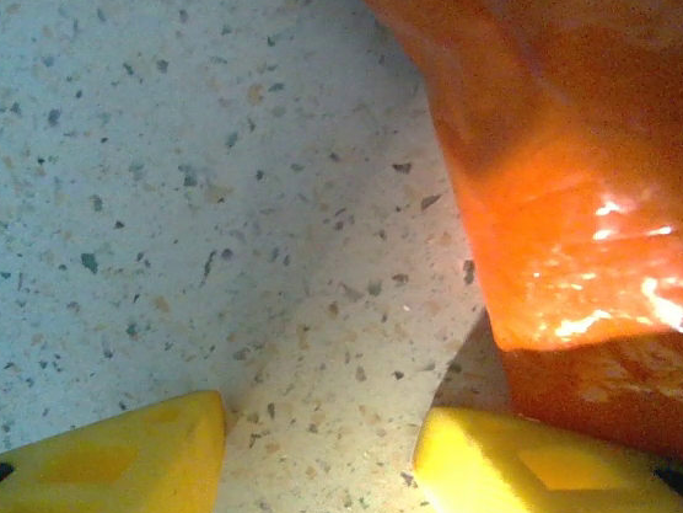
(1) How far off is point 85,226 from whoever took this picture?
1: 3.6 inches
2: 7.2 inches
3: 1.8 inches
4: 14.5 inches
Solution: 1
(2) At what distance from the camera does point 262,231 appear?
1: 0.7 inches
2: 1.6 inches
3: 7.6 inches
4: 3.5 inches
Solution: 4
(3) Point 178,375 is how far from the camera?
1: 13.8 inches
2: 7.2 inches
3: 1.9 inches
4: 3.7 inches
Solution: 4
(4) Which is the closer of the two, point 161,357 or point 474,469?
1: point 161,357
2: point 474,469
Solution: 2
